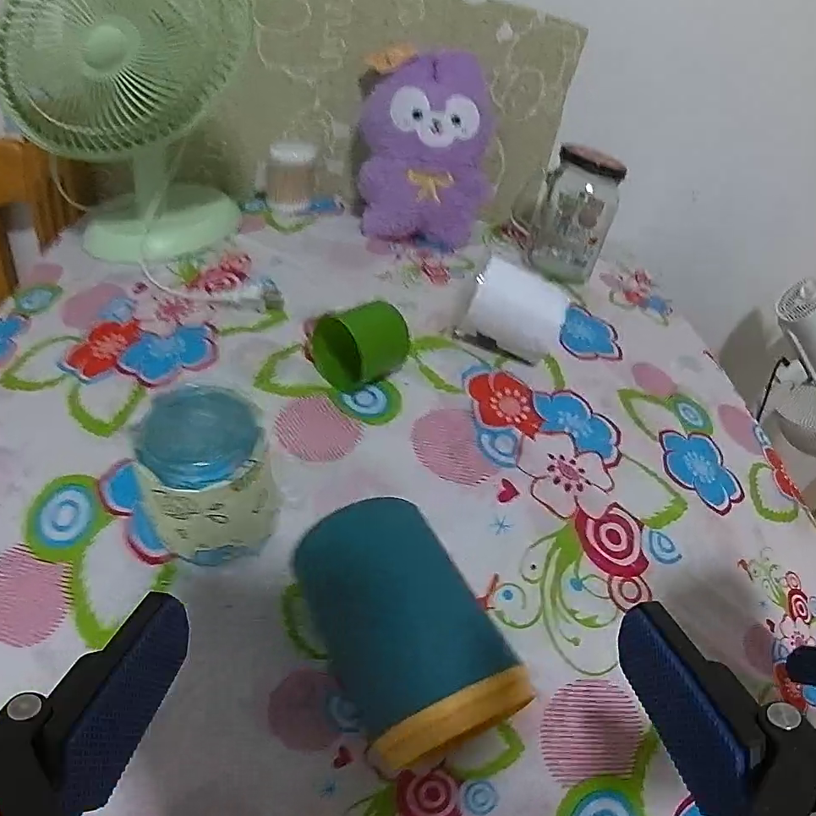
Question: Coming at the dark teal cup located at x=425, y=665 from the same side as the green fan located at x=115, y=54: is that the left or right in the camera image? Format: JSON
Answer: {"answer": "left"}

Question: Which direction would be a mistaken instruction for sliding from the green fan located at x=115, y=54 over to the green cup located at x=374, y=325 in this image, left or right? Format: JSON
Answer: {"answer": "left"}

Question: Gust hitting the flowered cloth located at x=604, y=478 on its outward-facing side: would it move left or right in the photo? Format: JSON
Answer: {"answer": "left"}

Question: Would the green cup located at x=374, y=325 take up less of the picture if it were relocated to the dark teal cup located at x=425, y=665's position? Format: JSON
Answer: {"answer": "no"}

